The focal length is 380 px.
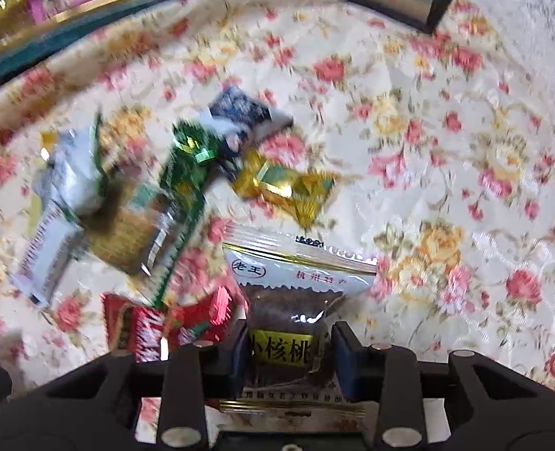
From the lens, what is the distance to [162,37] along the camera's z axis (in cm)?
25.0

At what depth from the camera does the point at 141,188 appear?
19.8cm

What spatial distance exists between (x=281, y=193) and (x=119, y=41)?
171mm

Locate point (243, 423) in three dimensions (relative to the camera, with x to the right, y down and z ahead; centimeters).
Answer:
(-1.7, 9.5, 16.4)

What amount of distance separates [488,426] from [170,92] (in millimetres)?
262

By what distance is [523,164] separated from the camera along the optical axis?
215mm

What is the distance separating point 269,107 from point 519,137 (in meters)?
0.176

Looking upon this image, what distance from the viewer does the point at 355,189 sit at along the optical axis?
217mm

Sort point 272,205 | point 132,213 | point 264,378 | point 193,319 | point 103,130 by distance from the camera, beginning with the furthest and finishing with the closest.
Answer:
point 103,130 → point 272,205 → point 132,213 → point 193,319 → point 264,378

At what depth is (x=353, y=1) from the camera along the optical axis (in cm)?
27.0

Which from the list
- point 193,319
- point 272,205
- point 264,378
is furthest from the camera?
point 272,205

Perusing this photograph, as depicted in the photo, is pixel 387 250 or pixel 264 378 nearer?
pixel 264 378

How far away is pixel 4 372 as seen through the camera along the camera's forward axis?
0.505 ft

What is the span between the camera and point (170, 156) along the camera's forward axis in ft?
0.664

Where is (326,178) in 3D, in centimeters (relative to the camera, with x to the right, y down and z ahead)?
(2.8, -2.7, 21.2)

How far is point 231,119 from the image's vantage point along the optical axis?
20.8 cm

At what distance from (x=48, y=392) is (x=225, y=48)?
0.258 metres

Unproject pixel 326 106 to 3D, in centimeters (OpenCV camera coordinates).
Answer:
(3.2, -7.8, 23.7)

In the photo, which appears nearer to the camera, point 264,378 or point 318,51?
point 264,378

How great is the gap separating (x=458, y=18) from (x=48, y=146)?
1.116 feet

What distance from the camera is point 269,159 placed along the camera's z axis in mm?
210

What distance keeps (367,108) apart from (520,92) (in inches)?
5.08

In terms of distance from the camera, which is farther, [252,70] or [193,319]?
[252,70]
